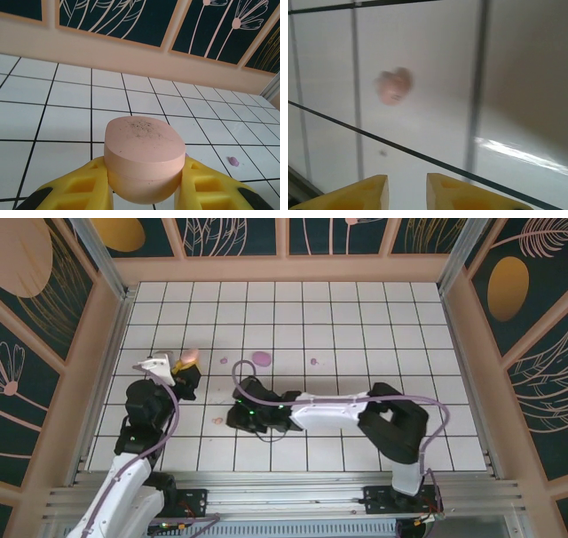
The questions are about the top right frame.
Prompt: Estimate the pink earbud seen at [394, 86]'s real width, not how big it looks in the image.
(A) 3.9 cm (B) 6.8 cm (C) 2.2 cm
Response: C

